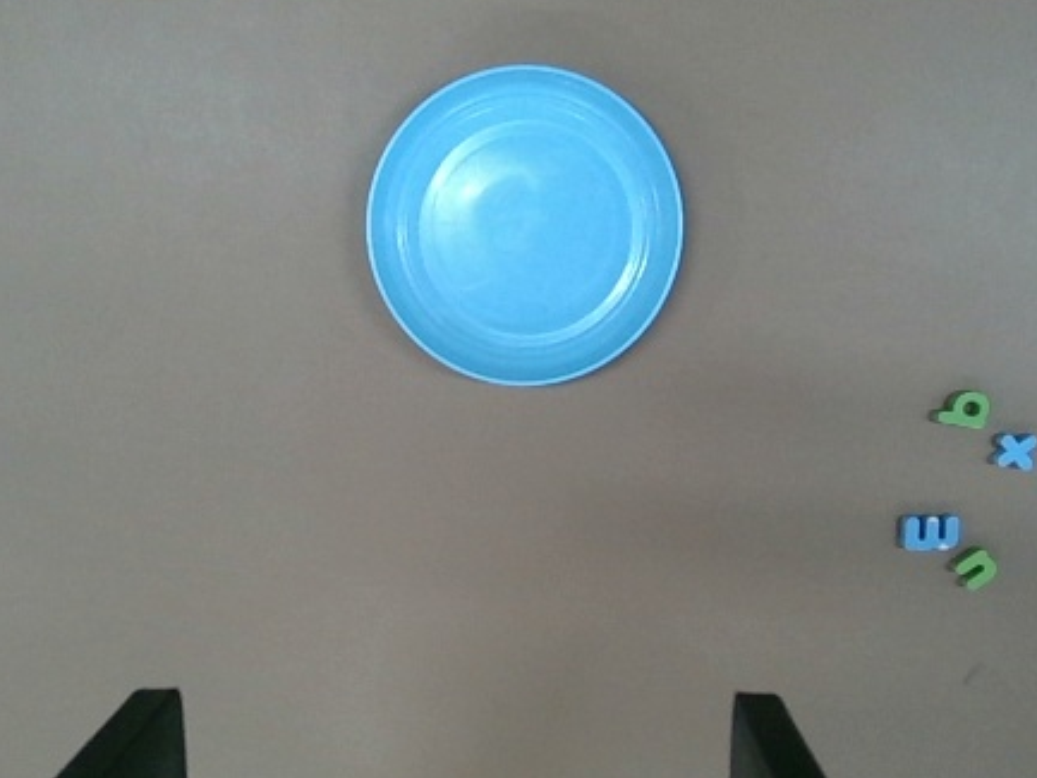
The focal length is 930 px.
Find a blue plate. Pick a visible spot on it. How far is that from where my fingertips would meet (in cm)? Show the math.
Where the fingertips would meet: at (457, 746), depth ≈ 16.4 cm
Blue plate: at (525, 207), depth ≈ 59.9 cm
Ahead = object depth − fingertip depth = 59.9 − 16.4 = 43.5 cm
Right of the fingertips ≈ 1.7 cm
Down from the fingertips ≈ -18.4 cm
Straight-line distance = √(ahead² + right² + down²) = √(43.5² + 1.7² + (-18.4)²) = 47.3 cm
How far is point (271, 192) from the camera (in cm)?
60.5
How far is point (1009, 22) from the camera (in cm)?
58.3
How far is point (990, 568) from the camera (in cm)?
63.8
